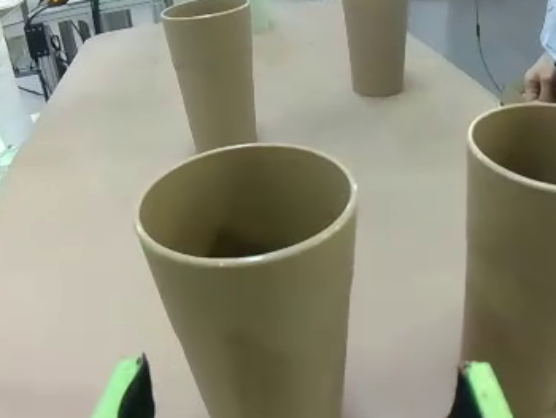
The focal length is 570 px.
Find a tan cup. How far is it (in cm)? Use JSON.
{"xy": [247, 228], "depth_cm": 27.5}
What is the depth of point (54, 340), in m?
0.392
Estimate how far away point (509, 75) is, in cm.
324.7
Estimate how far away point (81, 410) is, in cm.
33.5
